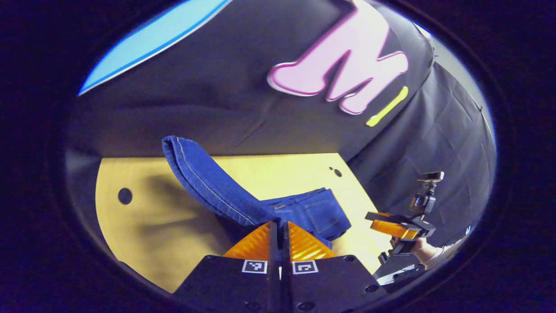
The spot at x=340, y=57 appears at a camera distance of 18 cm.
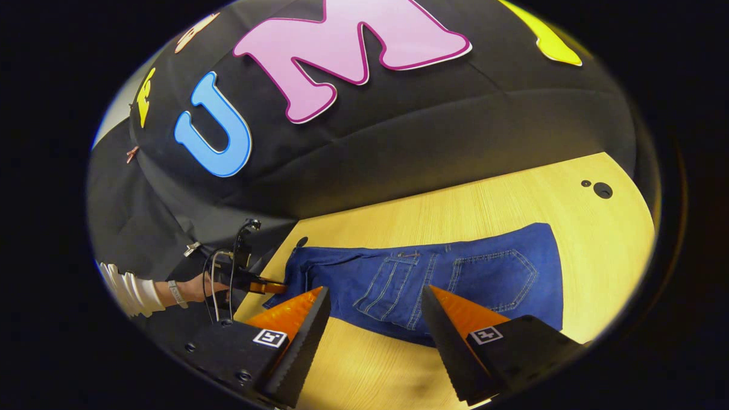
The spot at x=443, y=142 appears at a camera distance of 34 cm.
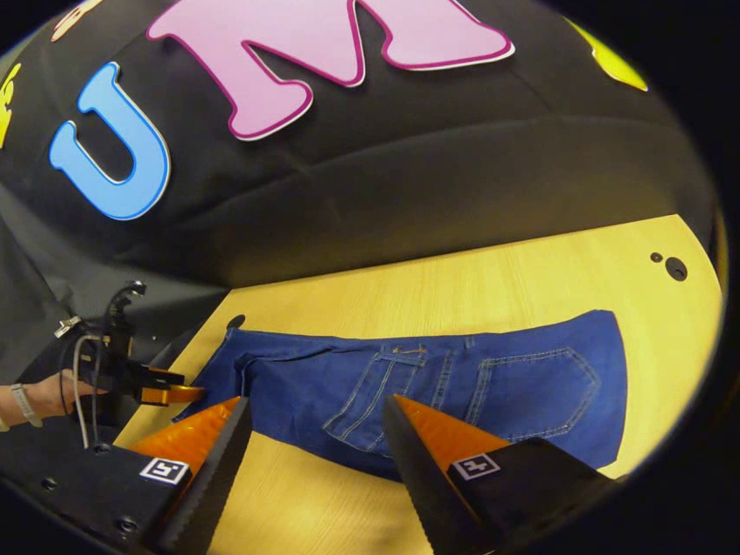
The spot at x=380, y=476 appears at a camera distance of 21 cm.
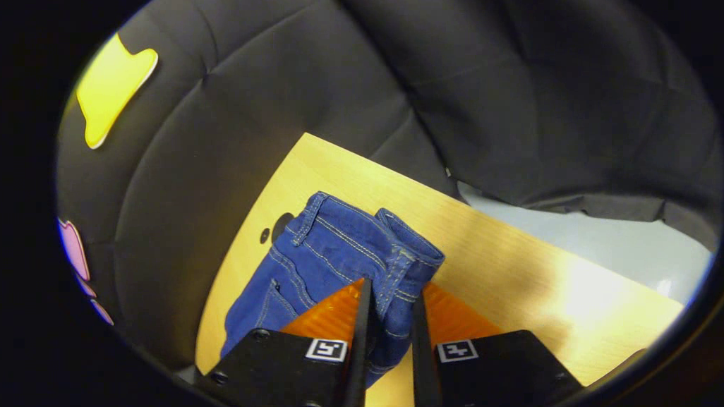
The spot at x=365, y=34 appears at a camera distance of 32 cm.
